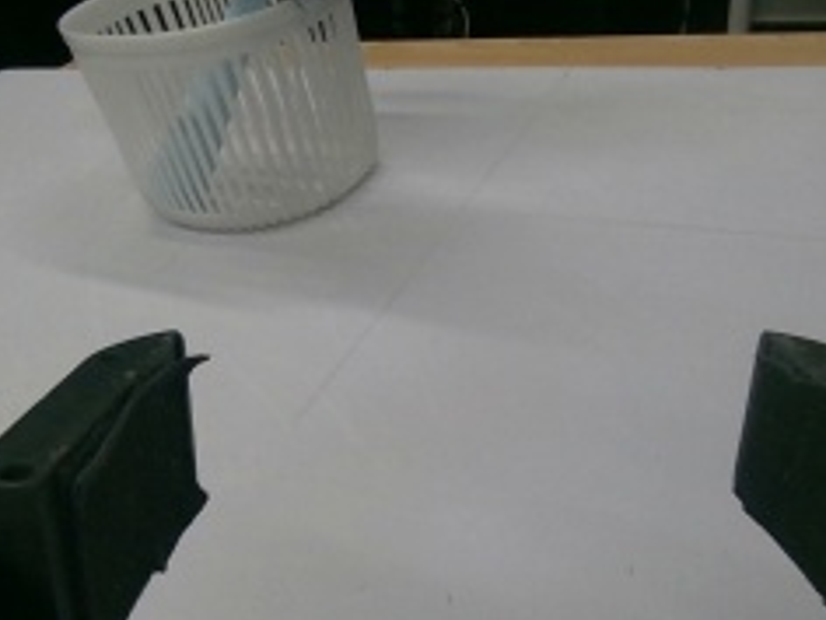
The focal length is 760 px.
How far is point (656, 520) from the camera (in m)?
0.196
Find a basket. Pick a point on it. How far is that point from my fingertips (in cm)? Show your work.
Where the fingertips would meet: pixel (464, 401), depth ~ 11.2 cm
Basket: pixel (232, 96), depth ~ 30.4 cm
Forward = object depth - fingertip depth = 30.4 - 11.2 = 19.2 cm
Right of the fingertips ~ -7.8 cm
Down from the fingertips ~ -11.1 cm
Straight-line distance = sqrt(forward**2 + right**2 + down**2) = sqrt(19.2**2 + (-7.8)**2 + (-11.1)**2) = 23.5 cm
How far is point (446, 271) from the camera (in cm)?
29.8
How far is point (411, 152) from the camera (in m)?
0.384
